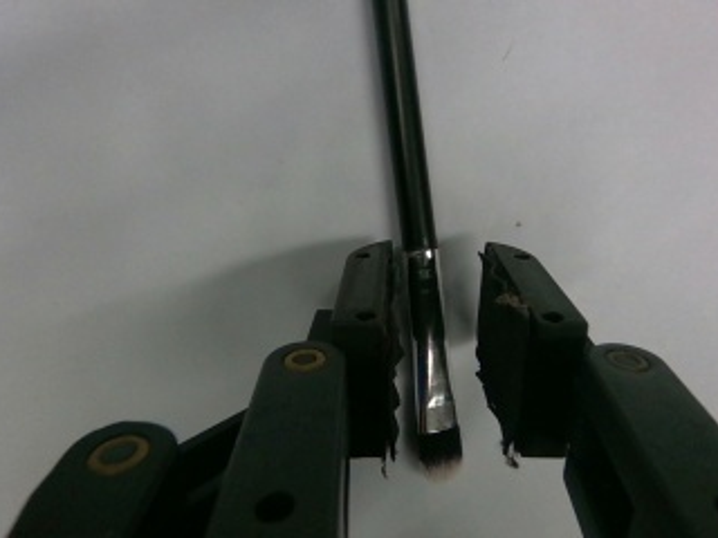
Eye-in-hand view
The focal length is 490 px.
### Report the depth value at the spot at (499, 189). In mm, please. Use a full sentence.
Looking through the camera, the spot at (499, 189) is about 108 millimetres away.

### How far off is the spot at (286, 137) from whoever took this picture? In mm, please. Use a full sentence.
The spot at (286, 137) has a depth from the camera of 105 millimetres.

### what's the real distance the spot at (227, 144) to the spot at (553, 205)
In mm, please. Use a full sentence.
The spot at (227, 144) and the spot at (553, 205) sit about 73 millimetres from each other.

